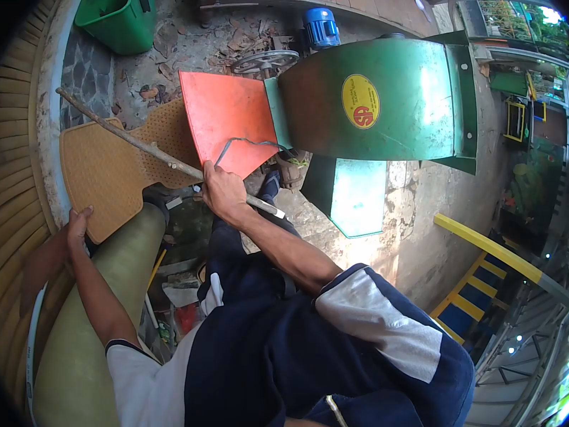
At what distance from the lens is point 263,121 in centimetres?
52.5

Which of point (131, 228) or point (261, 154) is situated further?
point (131, 228)

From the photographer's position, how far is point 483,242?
5.445 ft

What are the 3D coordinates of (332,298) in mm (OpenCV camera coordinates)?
(76, 135, 322)

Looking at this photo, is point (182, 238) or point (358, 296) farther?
point (182, 238)

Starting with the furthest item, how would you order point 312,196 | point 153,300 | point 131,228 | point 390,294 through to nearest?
point 153,300
point 131,228
point 312,196
point 390,294

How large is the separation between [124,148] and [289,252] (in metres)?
0.73

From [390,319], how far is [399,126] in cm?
27.5

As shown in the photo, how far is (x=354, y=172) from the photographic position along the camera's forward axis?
0.50m

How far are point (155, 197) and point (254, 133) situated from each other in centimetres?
98.1

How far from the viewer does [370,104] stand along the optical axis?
0.950 feet

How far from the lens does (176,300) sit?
3.593 ft

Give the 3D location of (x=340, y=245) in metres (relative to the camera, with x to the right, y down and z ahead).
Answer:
(0.494, 0.280, 1.880)

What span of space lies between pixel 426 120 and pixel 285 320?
380 millimetres

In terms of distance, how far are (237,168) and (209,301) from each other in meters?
0.33

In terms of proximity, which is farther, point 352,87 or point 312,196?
point 312,196

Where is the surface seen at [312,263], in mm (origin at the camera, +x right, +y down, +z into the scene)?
(52, 92, 398)

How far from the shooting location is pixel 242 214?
0.44 m

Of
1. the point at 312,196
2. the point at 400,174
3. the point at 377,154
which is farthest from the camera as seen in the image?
the point at 400,174

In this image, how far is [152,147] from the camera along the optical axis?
389 mm

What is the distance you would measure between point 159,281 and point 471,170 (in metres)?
1.46

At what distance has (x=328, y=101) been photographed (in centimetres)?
34.2

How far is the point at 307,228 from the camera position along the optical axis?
1652 mm
